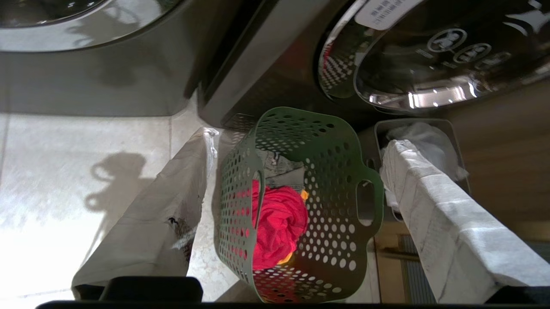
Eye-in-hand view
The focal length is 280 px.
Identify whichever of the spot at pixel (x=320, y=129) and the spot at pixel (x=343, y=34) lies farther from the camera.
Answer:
spot at pixel (x=320, y=129)
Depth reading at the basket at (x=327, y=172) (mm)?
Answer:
730
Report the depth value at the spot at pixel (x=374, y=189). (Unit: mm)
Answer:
589
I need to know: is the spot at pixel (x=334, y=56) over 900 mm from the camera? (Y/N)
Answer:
N
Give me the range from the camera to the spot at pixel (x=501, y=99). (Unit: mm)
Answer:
746
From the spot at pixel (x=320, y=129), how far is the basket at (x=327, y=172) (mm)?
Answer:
116
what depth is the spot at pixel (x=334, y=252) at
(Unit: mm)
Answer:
668
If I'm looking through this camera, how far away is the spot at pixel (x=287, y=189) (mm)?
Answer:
688
